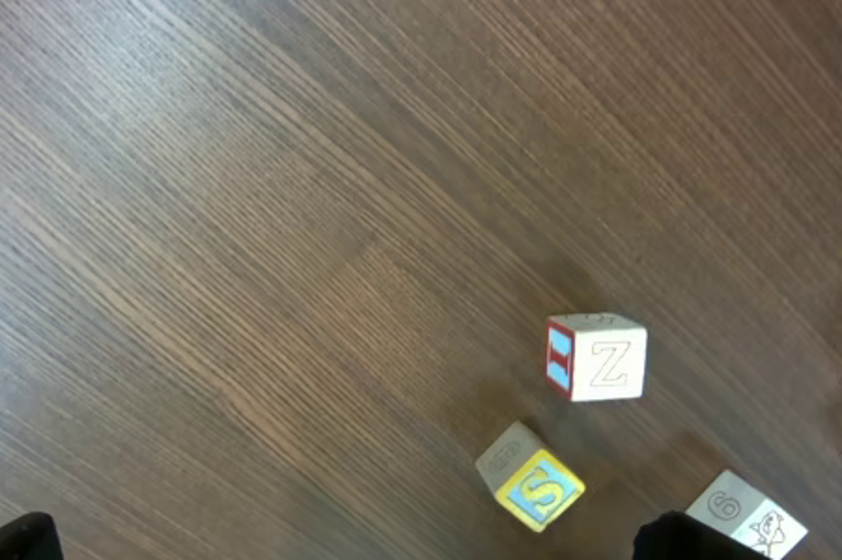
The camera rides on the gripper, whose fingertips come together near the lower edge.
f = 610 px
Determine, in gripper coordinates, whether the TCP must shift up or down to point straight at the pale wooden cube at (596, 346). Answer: Down
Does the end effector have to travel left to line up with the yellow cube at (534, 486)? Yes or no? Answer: No
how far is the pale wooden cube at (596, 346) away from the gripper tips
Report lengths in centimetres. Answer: Approximately 17.7 cm
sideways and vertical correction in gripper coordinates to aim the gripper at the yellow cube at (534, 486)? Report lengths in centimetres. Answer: Right: 7.3 cm, down: 9.8 cm
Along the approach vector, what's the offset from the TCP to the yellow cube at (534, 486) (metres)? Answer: Approximately 0.129 m
